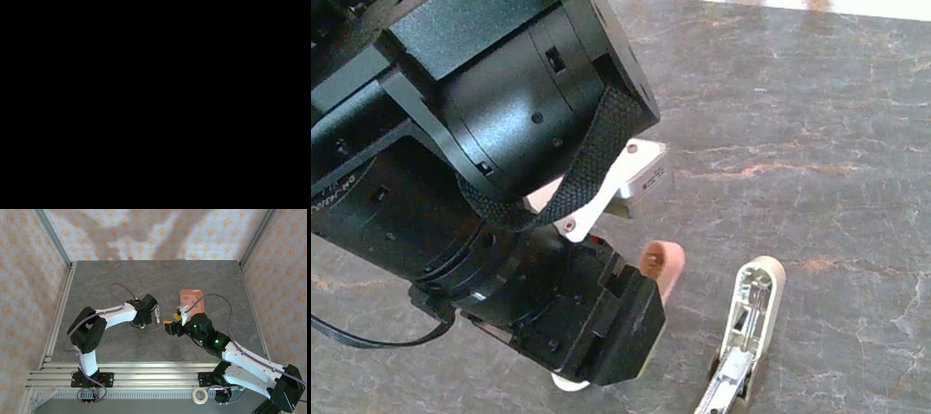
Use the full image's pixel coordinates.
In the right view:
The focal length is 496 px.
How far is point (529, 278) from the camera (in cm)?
21.2
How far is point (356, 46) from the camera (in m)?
0.132
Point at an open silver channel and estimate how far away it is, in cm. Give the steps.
Position in the image: (733, 373)
Edge pixels: (720, 350), (765, 366)
Apparent size = √((765 − 720)² + (366 − 350)²) = 48 px
Actual size ≈ 2.6 cm
Distance from the camera = focal length × actual size ÷ apparent size = 496 × 2.6 ÷ 48 = 26.9 cm
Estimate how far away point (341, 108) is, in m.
0.138
